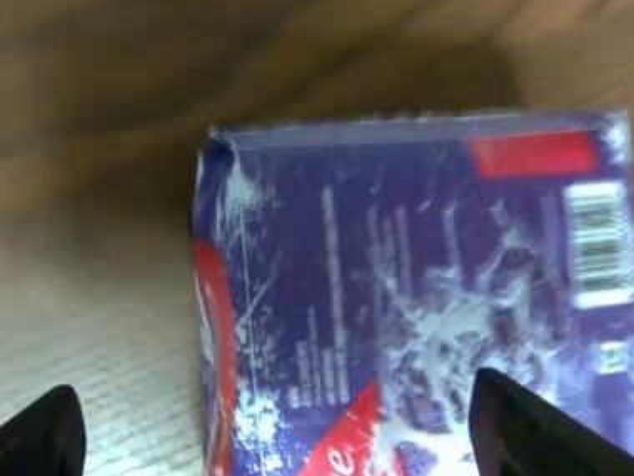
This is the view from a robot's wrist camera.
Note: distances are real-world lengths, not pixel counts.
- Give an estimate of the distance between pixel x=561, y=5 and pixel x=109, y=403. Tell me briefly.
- 217 millimetres or so.
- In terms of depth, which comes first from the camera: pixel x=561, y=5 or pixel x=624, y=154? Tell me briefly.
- Looks like pixel x=624, y=154.
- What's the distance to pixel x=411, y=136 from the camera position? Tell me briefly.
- About 135 millimetres.
